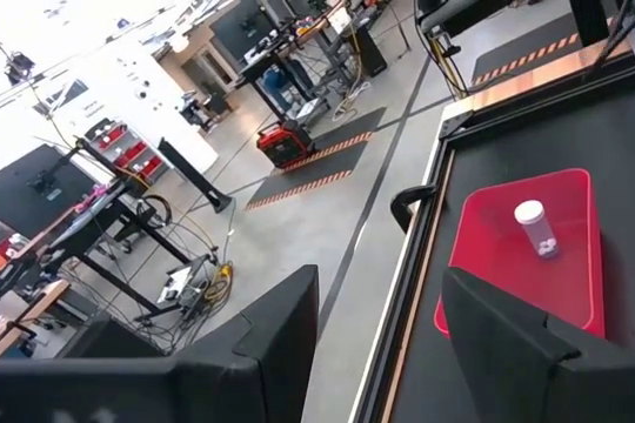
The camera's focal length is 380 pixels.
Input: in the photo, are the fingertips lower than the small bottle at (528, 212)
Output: Yes.
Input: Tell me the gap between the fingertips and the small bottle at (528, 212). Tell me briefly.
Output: Looks like 12.4 inches.
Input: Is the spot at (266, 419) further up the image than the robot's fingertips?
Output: No.
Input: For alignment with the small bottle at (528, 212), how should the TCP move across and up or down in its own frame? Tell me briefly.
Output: You'd move 6.6 inches right and 2.8 inches down.
